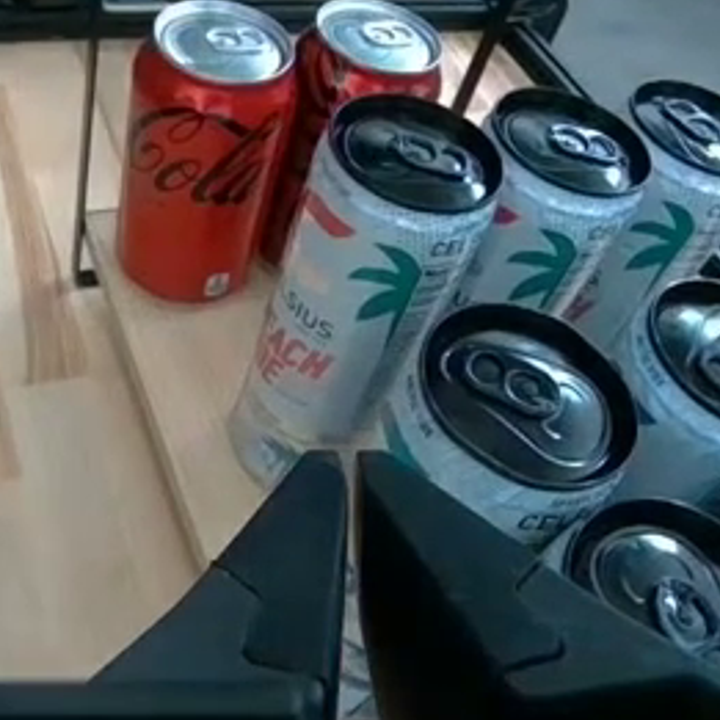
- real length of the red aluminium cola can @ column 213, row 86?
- Approx. 12.3 cm
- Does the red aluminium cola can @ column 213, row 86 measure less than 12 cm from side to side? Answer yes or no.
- Yes
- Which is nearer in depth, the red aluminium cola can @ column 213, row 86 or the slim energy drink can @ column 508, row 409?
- The slim energy drink can
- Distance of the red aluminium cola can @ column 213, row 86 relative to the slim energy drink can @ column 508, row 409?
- Approx. 17.5 cm
